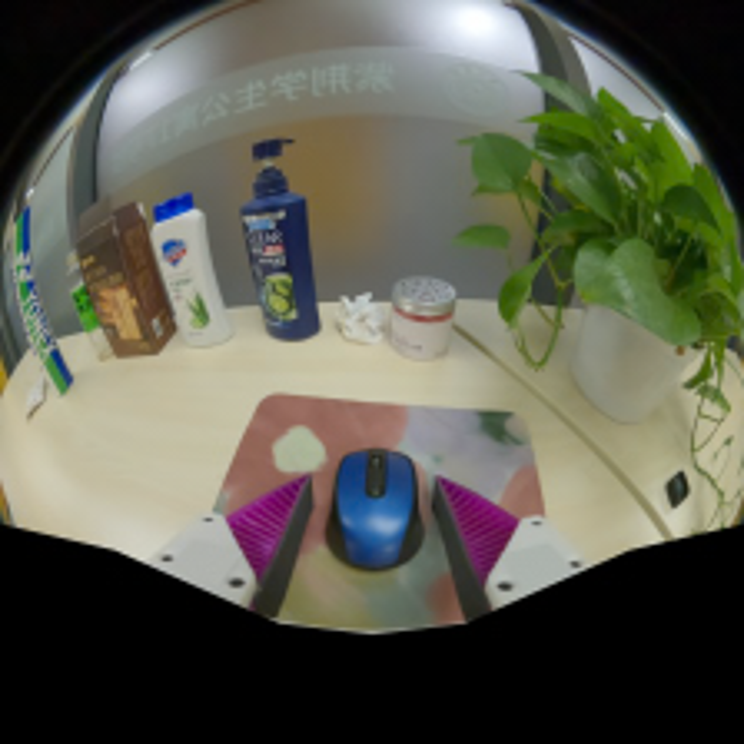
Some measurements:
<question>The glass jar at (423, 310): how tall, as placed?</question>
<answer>7.0 cm</answer>
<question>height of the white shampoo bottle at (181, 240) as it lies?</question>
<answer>19.0 cm</answer>
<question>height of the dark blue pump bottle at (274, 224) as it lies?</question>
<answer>22.8 cm</answer>
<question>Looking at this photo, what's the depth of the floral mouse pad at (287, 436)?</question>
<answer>24.0 cm</answer>
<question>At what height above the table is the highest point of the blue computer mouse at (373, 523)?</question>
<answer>3.9 cm</answer>
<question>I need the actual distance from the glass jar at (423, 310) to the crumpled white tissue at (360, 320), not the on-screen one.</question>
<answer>8.8 cm</answer>
